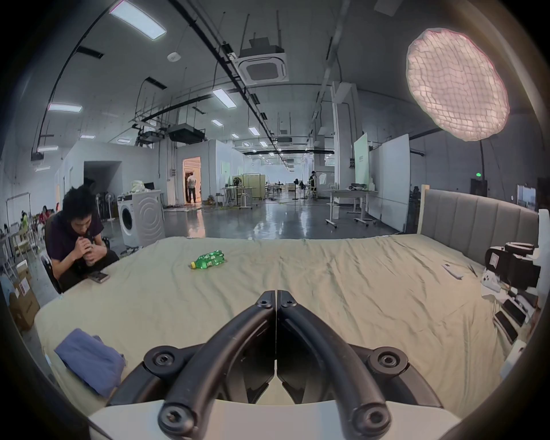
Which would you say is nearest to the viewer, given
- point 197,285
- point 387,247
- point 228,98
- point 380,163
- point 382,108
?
point 197,285

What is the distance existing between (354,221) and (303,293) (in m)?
3.534

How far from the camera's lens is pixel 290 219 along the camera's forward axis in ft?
13.119

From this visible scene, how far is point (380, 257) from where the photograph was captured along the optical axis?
0.681 meters

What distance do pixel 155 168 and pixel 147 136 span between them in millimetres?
1589

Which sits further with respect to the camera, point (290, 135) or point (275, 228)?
point (290, 135)

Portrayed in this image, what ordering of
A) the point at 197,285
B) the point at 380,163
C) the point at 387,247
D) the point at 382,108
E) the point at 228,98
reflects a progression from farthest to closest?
the point at 382,108 → the point at 228,98 → the point at 380,163 → the point at 387,247 → the point at 197,285

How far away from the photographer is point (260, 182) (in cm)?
679.6

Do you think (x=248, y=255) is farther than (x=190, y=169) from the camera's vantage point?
No

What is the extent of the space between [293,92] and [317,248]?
6.893m

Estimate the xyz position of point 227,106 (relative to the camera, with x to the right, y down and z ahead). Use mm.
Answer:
(-1466, -3536, 4131)

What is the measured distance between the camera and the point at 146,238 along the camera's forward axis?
195.8 centimetres

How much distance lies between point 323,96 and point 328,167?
309.1cm

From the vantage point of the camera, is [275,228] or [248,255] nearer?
[248,255]

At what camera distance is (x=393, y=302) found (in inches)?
14.82

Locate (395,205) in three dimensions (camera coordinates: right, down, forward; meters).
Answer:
(2.288, -0.283, 2.559)

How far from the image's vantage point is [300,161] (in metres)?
6.936

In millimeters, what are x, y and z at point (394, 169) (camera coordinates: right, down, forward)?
(2304, -1000, 2523)

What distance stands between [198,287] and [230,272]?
152 mm

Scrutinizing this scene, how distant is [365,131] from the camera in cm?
563.6

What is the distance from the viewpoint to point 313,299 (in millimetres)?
454

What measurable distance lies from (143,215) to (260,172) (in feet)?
19.463

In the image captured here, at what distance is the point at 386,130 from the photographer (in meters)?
5.483
